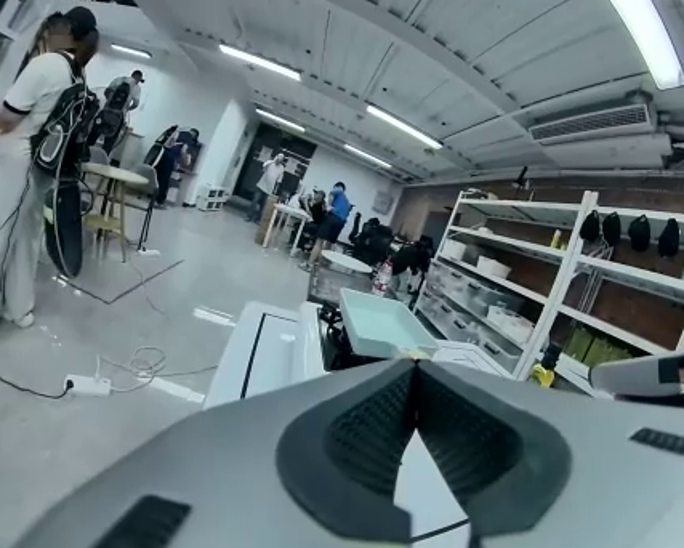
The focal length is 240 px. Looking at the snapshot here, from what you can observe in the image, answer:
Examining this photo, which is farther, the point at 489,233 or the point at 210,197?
the point at 210,197

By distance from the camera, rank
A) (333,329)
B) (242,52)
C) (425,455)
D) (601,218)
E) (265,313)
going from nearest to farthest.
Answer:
1. (425,455)
2. (333,329)
3. (265,313)
4. (601,218)
5. (242,52)

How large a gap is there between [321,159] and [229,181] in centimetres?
228.0

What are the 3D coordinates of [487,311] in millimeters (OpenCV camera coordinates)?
(1435, 418, 2132)

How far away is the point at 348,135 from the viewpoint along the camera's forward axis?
4.974m

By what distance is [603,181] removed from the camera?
148.9 centimetres

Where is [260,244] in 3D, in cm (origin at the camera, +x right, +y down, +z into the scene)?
(-147.2, -50.6, 441.1)

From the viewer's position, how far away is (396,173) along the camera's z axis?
517.3 cm

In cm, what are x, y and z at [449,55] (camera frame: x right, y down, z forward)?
(88.1, -207.9, 158.3)

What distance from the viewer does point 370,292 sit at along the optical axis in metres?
1.646

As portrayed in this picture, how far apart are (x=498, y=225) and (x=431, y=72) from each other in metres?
2.342

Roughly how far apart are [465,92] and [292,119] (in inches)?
158.43

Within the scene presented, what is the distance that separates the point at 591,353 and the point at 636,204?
5.133ft

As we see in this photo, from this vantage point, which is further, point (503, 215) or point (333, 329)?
point (503, 215)

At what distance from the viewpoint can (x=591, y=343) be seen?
1232 mm

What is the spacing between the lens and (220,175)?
17.428 feet

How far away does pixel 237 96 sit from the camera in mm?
4267

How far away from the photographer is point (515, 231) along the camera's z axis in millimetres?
2692

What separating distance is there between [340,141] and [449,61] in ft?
12.476

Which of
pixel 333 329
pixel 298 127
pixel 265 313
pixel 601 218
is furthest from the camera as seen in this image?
pixel 298 127

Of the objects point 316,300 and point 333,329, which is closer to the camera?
point 333,329

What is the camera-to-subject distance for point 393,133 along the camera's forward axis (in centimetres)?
422.0

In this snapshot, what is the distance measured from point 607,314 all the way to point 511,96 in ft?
8.143
